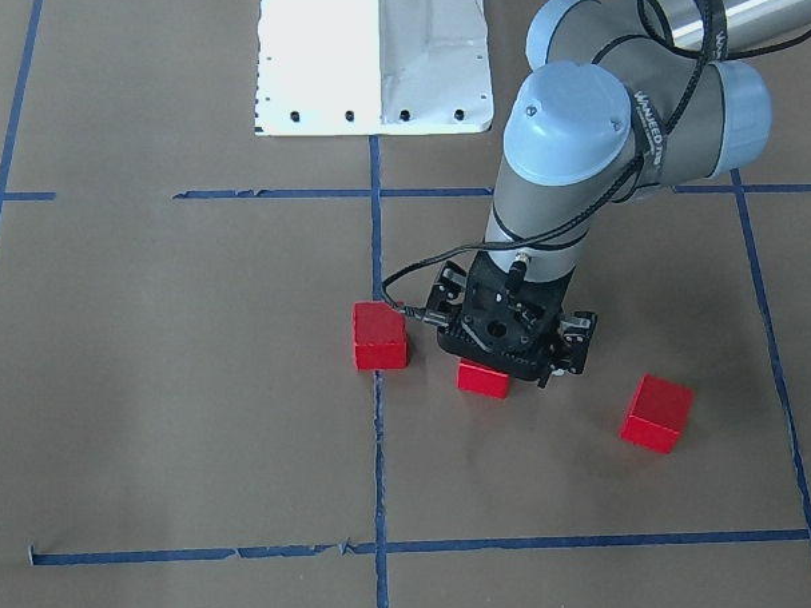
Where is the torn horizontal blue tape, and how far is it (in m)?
(134, 556), 0.820 m
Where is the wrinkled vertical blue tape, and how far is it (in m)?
(747, 237), 0.997 m
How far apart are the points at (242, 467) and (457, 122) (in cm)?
45.9
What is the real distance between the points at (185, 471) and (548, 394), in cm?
35.4
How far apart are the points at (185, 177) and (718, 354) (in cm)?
59.3
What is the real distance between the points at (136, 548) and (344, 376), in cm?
25.1
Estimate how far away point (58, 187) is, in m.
0.976
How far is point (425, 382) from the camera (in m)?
0.903
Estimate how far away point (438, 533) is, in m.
0.843
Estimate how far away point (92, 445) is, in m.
0.863
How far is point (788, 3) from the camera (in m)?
0.742
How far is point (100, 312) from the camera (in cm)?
92.1
